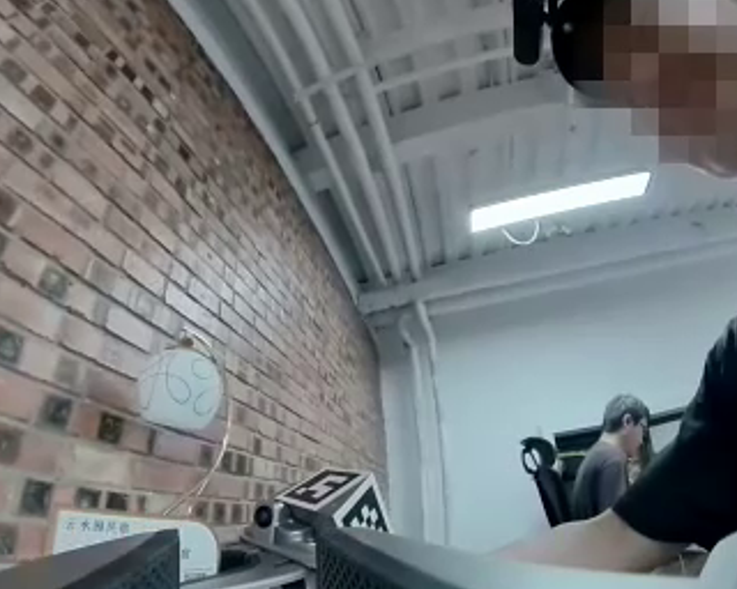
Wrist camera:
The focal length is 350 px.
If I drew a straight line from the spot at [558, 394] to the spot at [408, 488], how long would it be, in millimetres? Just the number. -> 1581
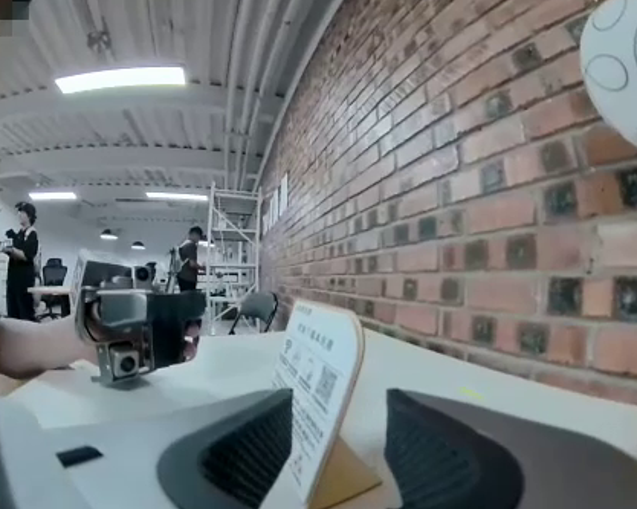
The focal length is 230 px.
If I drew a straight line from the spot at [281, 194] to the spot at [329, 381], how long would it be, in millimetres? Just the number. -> 1686
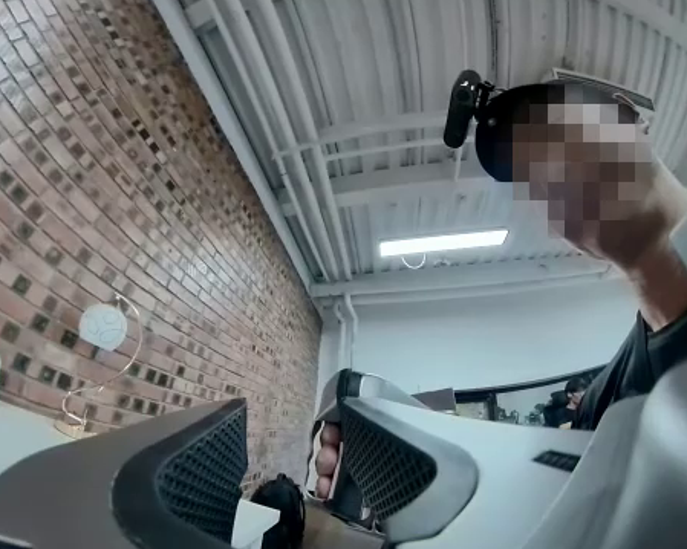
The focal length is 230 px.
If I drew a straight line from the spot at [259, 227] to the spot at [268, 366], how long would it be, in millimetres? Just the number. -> 1092
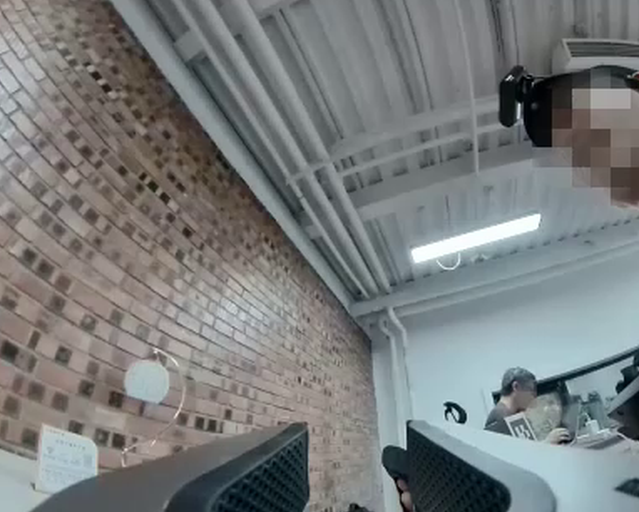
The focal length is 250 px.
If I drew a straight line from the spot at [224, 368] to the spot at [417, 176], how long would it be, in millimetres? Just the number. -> 2112
